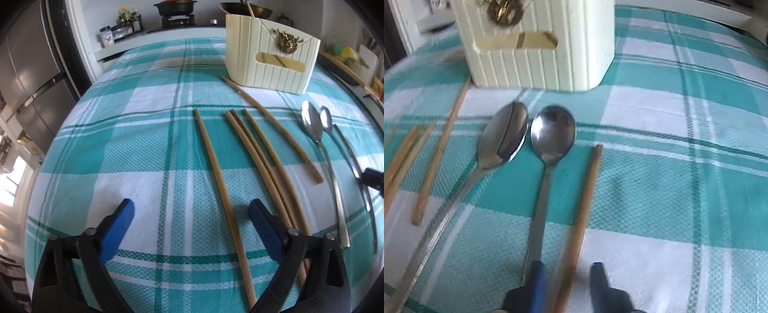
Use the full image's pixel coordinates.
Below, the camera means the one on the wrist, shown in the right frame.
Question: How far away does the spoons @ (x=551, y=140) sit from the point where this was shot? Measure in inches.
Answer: 7.3 inches

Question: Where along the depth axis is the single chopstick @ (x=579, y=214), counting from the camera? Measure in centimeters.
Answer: 15.3 centimeters

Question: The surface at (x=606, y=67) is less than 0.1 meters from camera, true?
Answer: No

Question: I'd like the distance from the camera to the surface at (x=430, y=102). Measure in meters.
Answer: 0.279 meters

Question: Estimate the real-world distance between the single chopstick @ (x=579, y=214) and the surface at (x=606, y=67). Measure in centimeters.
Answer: 19.6 centimeters

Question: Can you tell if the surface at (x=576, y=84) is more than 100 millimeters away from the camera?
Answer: Yes

